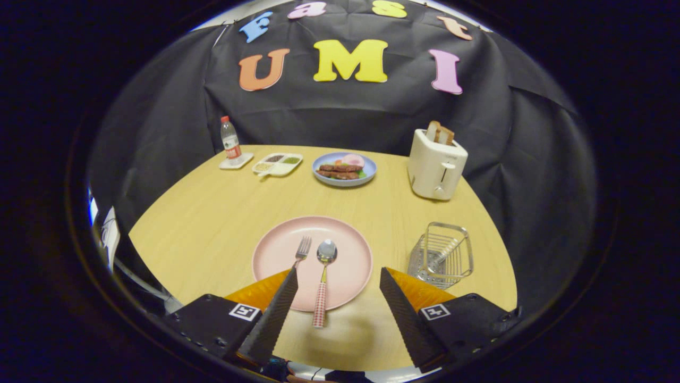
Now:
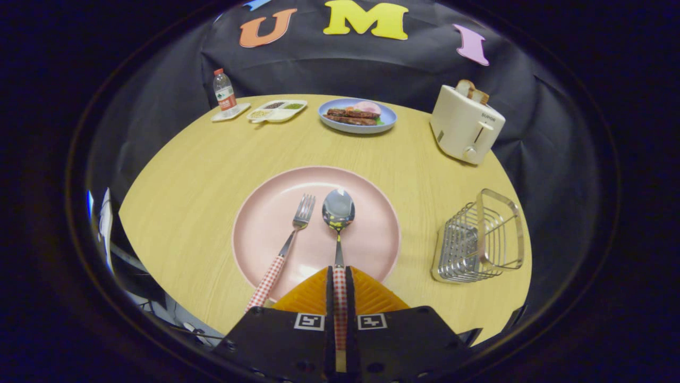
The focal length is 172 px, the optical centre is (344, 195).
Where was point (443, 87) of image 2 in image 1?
[415, 132]
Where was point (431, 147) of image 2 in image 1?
[406, 190]
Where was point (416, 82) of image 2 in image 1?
[396, 126]
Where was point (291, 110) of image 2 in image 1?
[290, 164]
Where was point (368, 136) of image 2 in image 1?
[352, 188]
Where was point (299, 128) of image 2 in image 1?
[297, 182]
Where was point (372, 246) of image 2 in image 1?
[351, 272]
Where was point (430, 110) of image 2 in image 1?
[408, 154]
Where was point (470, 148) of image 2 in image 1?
[438, 187]
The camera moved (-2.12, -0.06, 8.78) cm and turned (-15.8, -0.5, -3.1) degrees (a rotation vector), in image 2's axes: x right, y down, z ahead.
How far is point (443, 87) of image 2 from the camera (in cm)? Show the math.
Match in image 1: (415, 132)
Lens distortion: too large to triangulate
Depth by eye ≈ 30.2 cm
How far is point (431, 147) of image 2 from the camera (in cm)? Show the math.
Match in image 1: (406, 190)
Lens distortion: too large to triangulate
Depth by eye ≈ 35.9 cm
